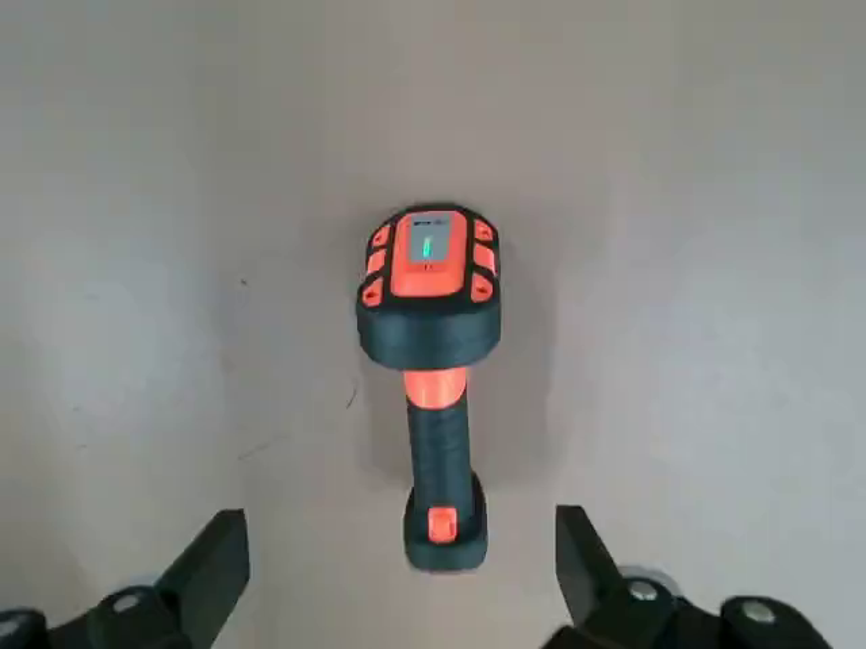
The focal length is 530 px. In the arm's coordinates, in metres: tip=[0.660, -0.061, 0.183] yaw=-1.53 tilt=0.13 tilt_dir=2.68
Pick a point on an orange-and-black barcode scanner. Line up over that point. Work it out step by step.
Orange-and-black barcode scanner: at (428, 294)
Spot straight below the gripper: (431, 392)
Offset right in the image: about 0.000 m
Offset up in the image: about 0.049 m
Image right, in the arm's axes = (cos(yaw), sin(yaw)) = (cos(-1.53), sin(-1.53)) = (0.041, -0.999)
Image up, in the arm's axes = (-sin(yaw), cos(yaw)) = (0.999, 0.041)
Move = offset right * image right + offset up * image up = 0.000 * (0.041, -0.999) + 0.049 * (0.999, 0.041) = (0.049, 0.002) m
Goal = tip + move = (0.660, -0.061) + (0.049, 0.002) = (0.709, -0.059) m
Length of the move = sqrt(0.049^2 + 0.002^2) = 0.049 m
Lined up to begin with (within 0.02 m)? 0.049 >= 0.02, so no
